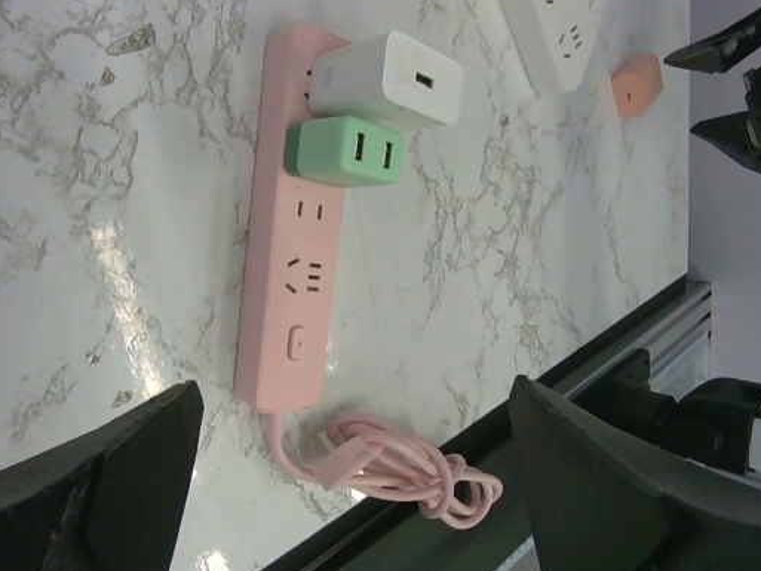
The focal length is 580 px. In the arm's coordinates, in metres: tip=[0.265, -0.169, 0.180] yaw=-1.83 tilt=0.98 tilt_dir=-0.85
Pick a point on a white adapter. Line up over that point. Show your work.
White adapter: at (389, 80)
Where the gripper would land: (131, 327)
Offset right in the picture ≈ 0.090 m
Offset up in the picture ≈ 0.112 m
Picture right, in the arm's axes = (cos(yaw), sin(yaw)) = (cos(-1.83), sin(-1.83)) = (-0.256, -0.967)
Picture up, in the arm's axes = (-sin(yaw), cos(yaw)) = (0.967, -0.256)
Move = offset right · picture right + offset up · picture up = 0.090 · (-0.256, -0.967) + 0.112 · (0.967, -0.256) = (0.085, -0.116) m
Target = tip + move = (0.265, -0.169) + (0.085, -0.116) = (0.350, -0.285) m
Distance to move = √(0.085² + (-0.116)²) = 0.144 m
Lined up before moving (within 0.02 m)? 0.144 ≥ 0.02, so no
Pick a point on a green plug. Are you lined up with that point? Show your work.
Green plug: at (346, 152)
Where the gripper would land: (131, 327)
Offset right in the picture ≈ 0.075 m
Offset up in the picture ≈ 0.081 m
Picture right, in the arm's axes = (cos(yaw), sin(yaw)) = (cos(-1.83), sin(-1.83)) = (-0.256, -0.967)
Picture up, in the arm's axes = (-sin(yaw), cos(yaw)) = (0.967, -0.256)
Move = offset right · picture right + offset up · picture up = 0.075 · (-0.256, -0.967) + 0.081 · (0.967, -0.256) = (0.059, -0.093) m
Target = tip + move = (0.265, -0.169) + (0.059, -0.093) = (0.324, -0.262) m
Distance to move = √(0.059² + (-0.093)²) = 0.110 m
Lined up (within 0.02 m)? 0.110 ≥ 0.02, so no
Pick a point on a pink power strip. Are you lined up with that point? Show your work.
Pink power strip: at (297, 211)
Where the gripper would land: (131, 327)
Offset right in the picture ≈ 0.078 m
Offset up in the picture ≈ 0.057 m
Picture right, in the arm's axes = (cos(yaw), sin(yaw)) = (cos(-1.83), sin(-1.83)) = (-0.256, -0.967)
Picture up, in the arm's axes = (-sin(yaw), cos(yaw)) = (0.967, -0.256)
Move = offset right · picture right + offset up · picture up = 0.078 · (-0.256, -0.967) + 0.057 · (0.967, -0.256) = (0.035, -0.090) m
Target = tip + move = (0.265, -0.169) + (0.035, -0.090) = (0.300, -0.259) m
Distance to move = √(0.035² + (-0.090)²) = 0.097 m
Lined up (within 0.02 m)? 0.097 ≥ 0.02, so no
